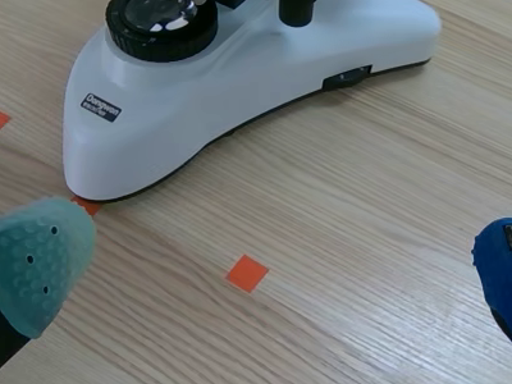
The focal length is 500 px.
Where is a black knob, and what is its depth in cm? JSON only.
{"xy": [156, 30], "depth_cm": 28.1}
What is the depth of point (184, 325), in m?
0.287
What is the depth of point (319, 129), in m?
0.371
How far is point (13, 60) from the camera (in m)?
0.377
